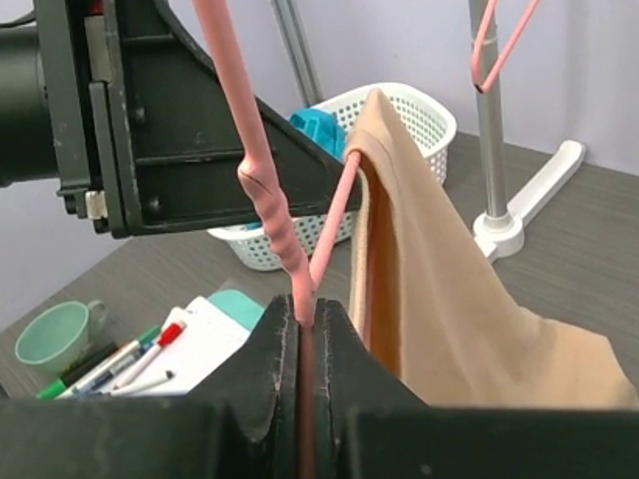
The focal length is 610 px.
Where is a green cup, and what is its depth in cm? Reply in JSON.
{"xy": [58, 338], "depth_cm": 74.0}
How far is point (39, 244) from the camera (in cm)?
86.6
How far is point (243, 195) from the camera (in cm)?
20.9
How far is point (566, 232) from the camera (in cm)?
70.6
